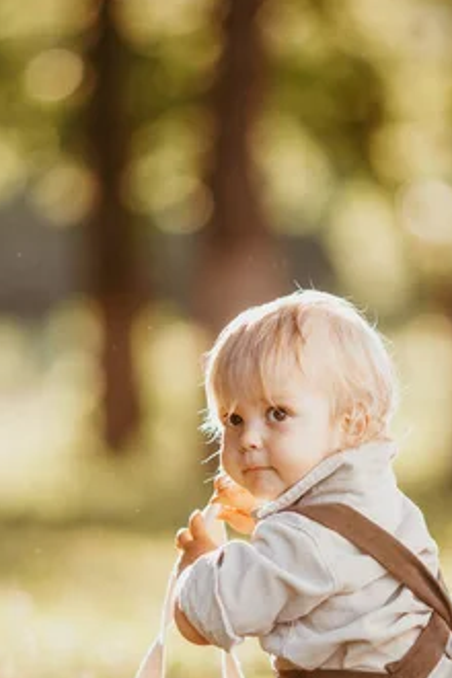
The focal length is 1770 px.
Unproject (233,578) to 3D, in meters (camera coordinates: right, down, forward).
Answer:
(0.01, 0.49, 3.62)

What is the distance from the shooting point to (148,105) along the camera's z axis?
1931 centimetres

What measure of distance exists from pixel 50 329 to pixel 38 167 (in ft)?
121

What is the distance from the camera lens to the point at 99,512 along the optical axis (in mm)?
14134

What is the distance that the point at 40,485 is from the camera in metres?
17.0

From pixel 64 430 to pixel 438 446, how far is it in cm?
665

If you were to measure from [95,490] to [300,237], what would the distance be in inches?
1725

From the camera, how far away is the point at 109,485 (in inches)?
642

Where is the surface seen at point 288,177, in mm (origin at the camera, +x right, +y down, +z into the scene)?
(760, -1953, 21552)

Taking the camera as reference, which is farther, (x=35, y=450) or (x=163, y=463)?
(x=35, y=450)

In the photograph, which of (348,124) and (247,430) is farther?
(348,124)

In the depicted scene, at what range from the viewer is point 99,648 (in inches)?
271

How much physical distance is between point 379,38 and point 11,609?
1262 centimetres

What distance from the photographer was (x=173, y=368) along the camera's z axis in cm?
2478

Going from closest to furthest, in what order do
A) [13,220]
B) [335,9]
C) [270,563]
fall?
[270,563] → [335,9] → [13,220]

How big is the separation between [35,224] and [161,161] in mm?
44791

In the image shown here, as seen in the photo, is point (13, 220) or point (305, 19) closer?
point (305, 19)

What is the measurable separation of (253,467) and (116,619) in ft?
14.7

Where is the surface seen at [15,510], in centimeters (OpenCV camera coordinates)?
(-176, 143, 1474)

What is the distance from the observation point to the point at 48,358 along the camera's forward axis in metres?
52.4

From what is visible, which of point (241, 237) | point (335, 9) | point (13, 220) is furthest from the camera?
point (13, 220)

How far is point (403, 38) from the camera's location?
20.0m

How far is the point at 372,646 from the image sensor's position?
12.2ft
